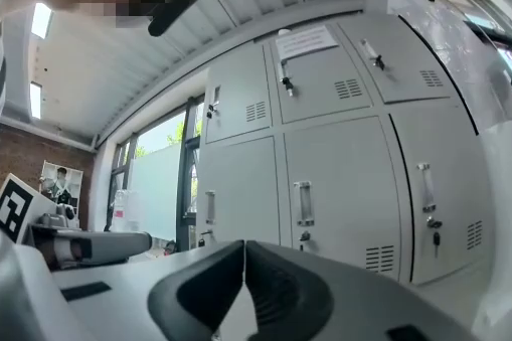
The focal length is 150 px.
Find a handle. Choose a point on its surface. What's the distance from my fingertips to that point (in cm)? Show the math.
Where the fingertips would meet: at (238, 235), depth: about 10.7 cm
Handle: at (302, 187), depth: about 36.2 cm
Ahead = object depth - fingertip depth = 36.2 - 10.7 = 25.5 cm
Right of the fingertips: about 14.3 cm
Down from the fingertips: about 0.4 cm
Total distance = sqrt(ahead^2 + right^2 + down^2) = sqrt(25.5^2 + 14.3^2 + 0.4^2) = 29.2 cm
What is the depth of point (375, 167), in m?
0.291
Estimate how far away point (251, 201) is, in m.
0.415
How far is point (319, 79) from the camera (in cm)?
40.6
